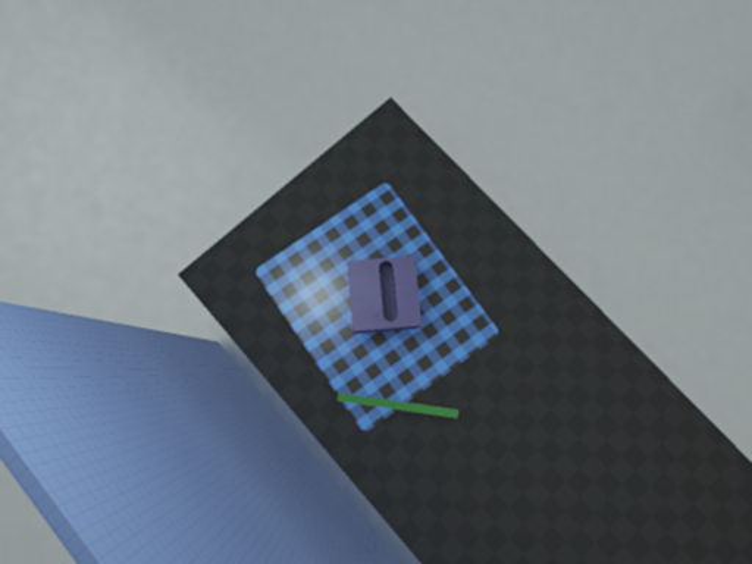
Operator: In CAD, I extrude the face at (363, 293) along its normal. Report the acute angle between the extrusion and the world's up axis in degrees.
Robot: 0
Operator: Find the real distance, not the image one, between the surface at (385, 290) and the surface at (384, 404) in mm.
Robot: 259
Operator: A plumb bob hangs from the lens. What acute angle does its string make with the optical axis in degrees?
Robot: 10
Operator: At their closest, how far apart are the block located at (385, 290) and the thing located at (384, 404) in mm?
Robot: 137
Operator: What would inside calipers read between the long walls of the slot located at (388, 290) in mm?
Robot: 32
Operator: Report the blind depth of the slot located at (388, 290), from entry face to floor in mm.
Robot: 47
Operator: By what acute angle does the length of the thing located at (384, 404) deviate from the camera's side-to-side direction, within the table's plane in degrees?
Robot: 8
